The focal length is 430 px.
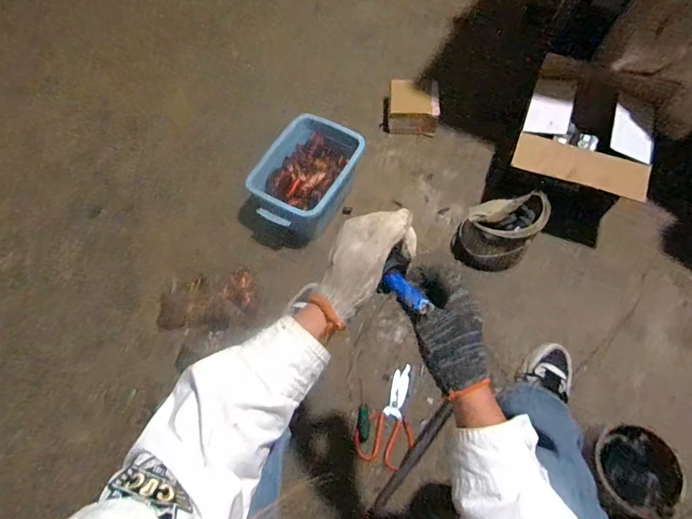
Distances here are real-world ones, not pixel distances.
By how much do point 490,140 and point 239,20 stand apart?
3.258 feet

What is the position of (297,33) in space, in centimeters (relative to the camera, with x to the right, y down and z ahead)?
(-16.7, -77.9, 144.2)

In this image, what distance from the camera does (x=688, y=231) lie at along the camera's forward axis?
1.00 metres

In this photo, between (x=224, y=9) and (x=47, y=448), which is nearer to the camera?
(x=47, y=448)

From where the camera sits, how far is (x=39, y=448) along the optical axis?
35.25 inches

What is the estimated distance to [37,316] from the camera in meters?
1.01

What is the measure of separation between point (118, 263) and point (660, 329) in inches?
49.81

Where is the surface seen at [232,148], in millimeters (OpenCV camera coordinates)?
(-330, -326, 1233)

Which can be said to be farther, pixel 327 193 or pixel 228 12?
pixel 228 12

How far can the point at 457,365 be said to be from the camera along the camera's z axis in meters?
0.40

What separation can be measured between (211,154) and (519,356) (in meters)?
0.97

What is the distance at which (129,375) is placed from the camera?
3.177 feet

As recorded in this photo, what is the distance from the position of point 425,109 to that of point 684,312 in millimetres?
773

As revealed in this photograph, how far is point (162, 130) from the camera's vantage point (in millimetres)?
1275

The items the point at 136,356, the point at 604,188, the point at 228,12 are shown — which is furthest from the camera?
the point at 228,12

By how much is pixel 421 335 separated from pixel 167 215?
913mm

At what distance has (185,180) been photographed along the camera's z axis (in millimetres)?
1173

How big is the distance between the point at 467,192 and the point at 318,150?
1.312 feet

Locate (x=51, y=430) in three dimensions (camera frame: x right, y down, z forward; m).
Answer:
(-0.621, 0.359, 0.913)

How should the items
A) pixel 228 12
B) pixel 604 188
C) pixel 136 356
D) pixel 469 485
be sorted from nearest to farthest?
pixel 469 485, pixel 604 188, pixel 136 356, pixel 228 12

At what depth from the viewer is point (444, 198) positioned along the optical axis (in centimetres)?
111.1

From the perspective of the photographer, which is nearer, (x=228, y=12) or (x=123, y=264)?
(x=123, y=264)

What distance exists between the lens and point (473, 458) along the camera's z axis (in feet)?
1.29
